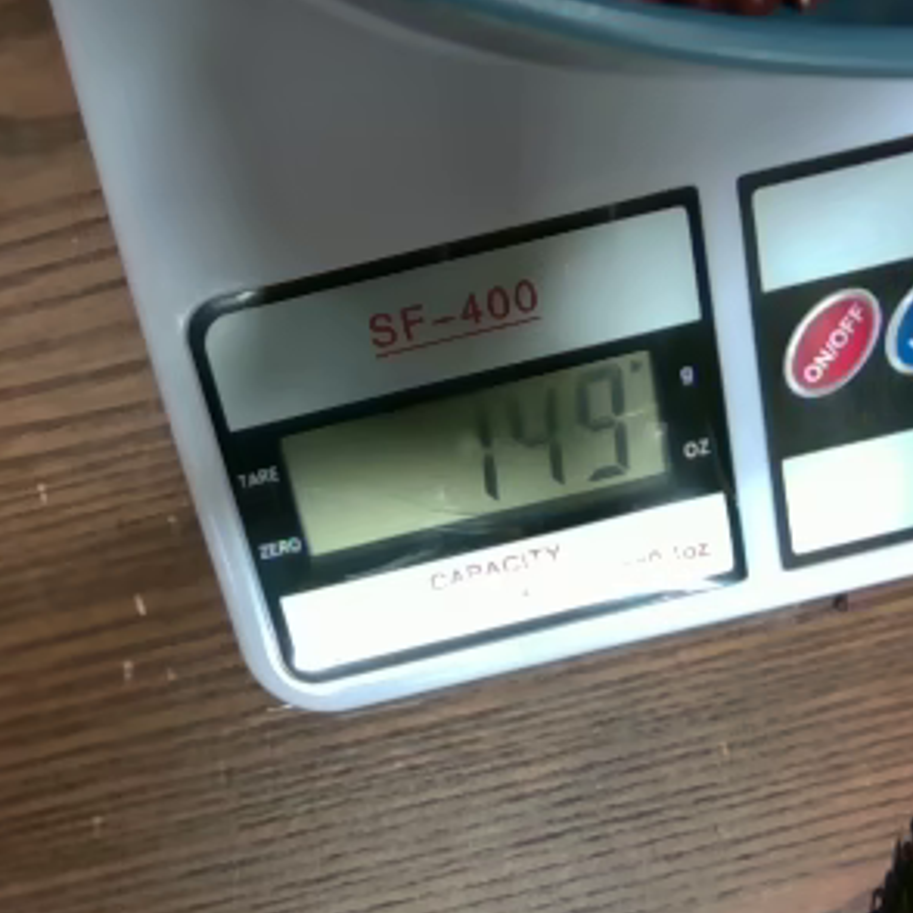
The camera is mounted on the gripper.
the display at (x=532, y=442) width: 1.7 centimeters
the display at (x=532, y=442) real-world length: 5.1 centimeters
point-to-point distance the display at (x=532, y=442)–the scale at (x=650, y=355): 2.0 centimeters
